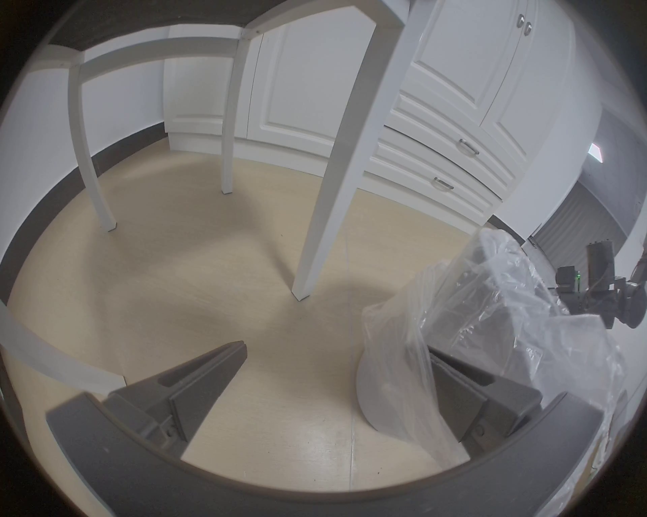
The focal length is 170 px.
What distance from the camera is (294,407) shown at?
0.626 ft

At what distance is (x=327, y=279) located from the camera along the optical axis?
349 mm

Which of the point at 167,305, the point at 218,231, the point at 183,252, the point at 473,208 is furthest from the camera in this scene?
the point at 473,208

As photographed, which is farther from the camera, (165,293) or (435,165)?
(435,165)

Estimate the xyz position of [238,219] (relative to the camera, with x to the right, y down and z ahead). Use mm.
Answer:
(-202, -96, 387)

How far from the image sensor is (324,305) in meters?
0.31

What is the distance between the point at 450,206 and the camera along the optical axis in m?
0.68

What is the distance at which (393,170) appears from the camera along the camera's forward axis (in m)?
0.61

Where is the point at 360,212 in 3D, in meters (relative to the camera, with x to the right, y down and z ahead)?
(0.124, -0.154, 0.560)

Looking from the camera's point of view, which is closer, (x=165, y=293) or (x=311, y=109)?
(x=165, y=293)

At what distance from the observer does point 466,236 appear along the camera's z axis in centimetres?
76.5

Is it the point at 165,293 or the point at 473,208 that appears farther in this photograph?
the point at 473,208

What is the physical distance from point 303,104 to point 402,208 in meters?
0.56

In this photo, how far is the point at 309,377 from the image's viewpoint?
0.737 feet

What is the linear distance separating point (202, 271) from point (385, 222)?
540 millimetres

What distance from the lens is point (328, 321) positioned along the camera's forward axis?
0.29 m

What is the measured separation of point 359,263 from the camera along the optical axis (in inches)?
15.93

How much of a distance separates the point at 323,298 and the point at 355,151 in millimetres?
252

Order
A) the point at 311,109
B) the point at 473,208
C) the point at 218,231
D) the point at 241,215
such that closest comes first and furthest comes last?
the point at 218,231
the point at 241,215
the point at 311,109
the point at 473,208

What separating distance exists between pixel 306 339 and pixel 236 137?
2.349ft

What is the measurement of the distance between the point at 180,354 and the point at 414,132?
0.83 m

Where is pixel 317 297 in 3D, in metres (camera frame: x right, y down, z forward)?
(-0.009, 0.069, 0.316)

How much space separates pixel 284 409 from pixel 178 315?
0.21 meters
